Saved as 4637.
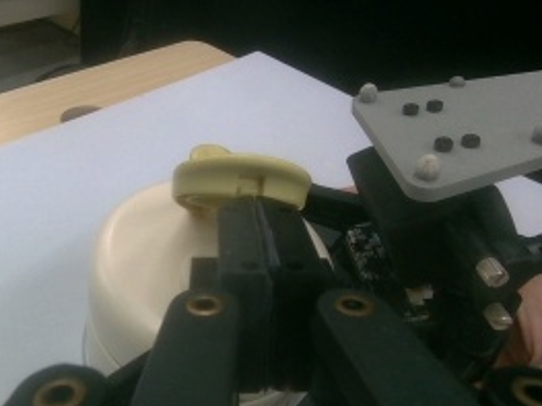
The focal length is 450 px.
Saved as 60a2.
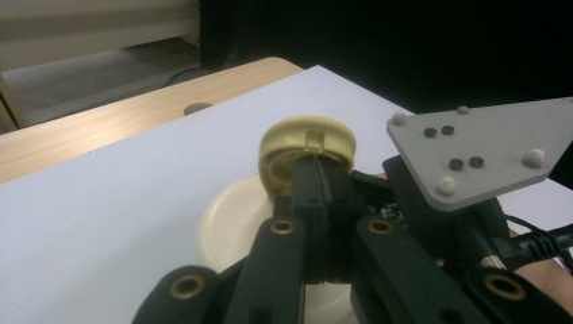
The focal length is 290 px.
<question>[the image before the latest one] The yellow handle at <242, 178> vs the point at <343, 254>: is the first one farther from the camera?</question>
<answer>no</answer>
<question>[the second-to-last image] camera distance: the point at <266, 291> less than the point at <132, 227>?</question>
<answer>yes</answer>
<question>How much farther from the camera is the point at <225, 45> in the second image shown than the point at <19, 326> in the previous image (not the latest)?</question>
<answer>1.152 m</answer>
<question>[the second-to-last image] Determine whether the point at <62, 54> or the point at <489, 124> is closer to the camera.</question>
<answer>the point at <489, 124></answer>
